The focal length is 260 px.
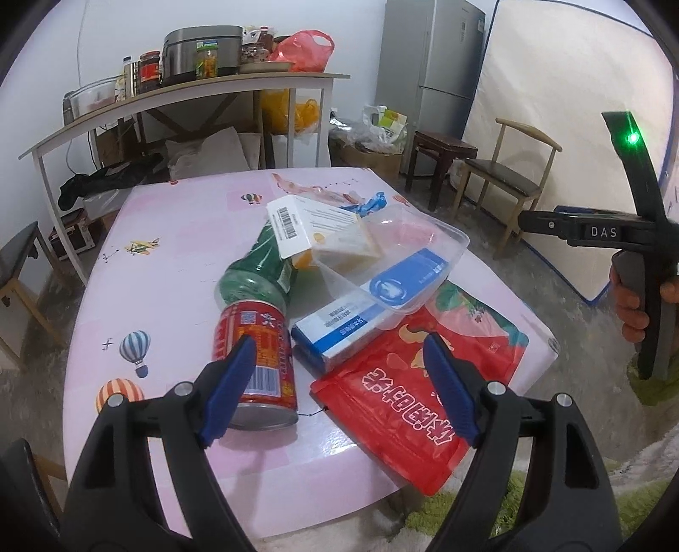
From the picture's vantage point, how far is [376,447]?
0.528 ft

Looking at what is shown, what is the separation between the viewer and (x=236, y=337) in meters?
0.166

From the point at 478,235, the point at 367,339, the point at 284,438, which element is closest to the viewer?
the point at 284,438

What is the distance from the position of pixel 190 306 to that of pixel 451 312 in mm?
294

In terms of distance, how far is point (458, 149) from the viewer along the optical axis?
4.184 feet

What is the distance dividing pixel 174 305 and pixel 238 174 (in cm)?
40.9

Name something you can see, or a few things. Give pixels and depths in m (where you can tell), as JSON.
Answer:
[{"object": "blue-and-white box", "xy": [365, 314], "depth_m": 0.231}, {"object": "red snack bag", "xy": [416, 382], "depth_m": 0.212}, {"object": "red can", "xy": [271, 347], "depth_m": 0.170}, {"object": "clear plastic container", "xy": [408, 238]}, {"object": "pink table", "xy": [170, 238], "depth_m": 0.351}, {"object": "green bottle", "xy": [259, 272], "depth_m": 0.213}]

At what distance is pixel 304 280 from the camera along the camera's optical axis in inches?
11.95

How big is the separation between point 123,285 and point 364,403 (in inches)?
13.13

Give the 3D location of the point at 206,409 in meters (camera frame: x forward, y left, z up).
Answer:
(0.065, 0.042, -0.043)

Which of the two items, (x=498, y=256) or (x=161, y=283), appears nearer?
(x=161, y=283)

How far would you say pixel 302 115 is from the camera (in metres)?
1.500

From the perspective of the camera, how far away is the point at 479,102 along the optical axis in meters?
1.412

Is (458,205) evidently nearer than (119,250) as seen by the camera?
No

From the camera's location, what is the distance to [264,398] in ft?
0.458

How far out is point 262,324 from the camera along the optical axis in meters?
0.180

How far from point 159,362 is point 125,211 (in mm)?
428

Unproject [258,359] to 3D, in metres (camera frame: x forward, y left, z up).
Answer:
(0.156, 0.053, -0.057)
